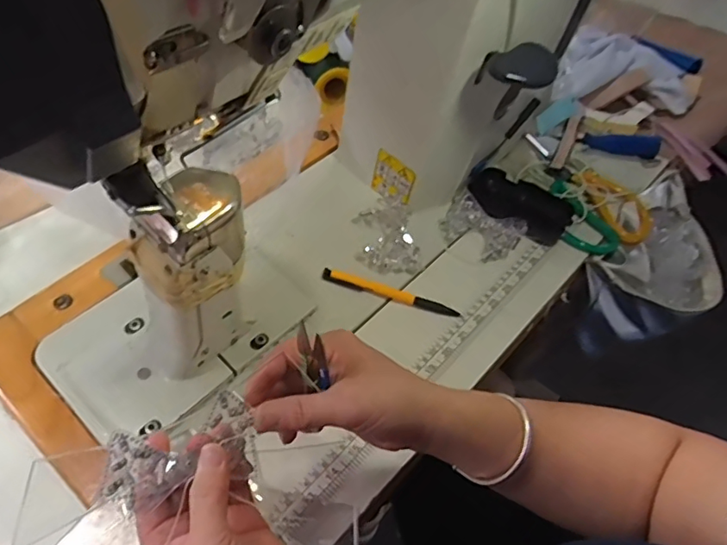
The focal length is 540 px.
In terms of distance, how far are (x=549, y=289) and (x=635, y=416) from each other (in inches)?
7.40

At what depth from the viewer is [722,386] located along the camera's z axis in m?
1.26

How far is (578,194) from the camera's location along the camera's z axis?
2.027ft

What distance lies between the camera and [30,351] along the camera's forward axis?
0.45m

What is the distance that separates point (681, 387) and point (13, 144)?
1418mm

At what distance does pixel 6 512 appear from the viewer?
1.273 feet

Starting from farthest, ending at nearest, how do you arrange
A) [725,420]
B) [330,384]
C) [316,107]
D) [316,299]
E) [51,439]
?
[725,420], [316,107], [316,299], [51,439], [330,384]

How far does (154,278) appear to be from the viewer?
0.35 metres

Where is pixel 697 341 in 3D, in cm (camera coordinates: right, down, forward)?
(72.8, 15.0, 121.9)

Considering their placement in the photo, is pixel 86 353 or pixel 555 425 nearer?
pixel 555 425

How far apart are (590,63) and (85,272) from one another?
2.188 feet

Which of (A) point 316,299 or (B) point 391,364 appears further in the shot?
(A) point 316,299

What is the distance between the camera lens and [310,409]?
320 mm

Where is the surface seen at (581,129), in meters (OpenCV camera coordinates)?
(0.278, -0.182, 0.705)

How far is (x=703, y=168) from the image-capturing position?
70.3 cm

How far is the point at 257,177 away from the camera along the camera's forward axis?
586mm

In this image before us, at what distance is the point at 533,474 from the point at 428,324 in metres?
0.19

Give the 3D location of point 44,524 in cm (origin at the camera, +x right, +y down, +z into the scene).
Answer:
(-23.2, 18.4, 38.6)

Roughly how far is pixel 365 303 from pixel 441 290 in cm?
7.7

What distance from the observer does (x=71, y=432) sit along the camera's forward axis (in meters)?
0.42

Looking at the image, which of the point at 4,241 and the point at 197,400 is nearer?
the point at 197,400

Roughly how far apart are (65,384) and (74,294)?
88mm

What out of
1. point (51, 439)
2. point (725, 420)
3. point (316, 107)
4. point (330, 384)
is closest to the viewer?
point (330, 384)
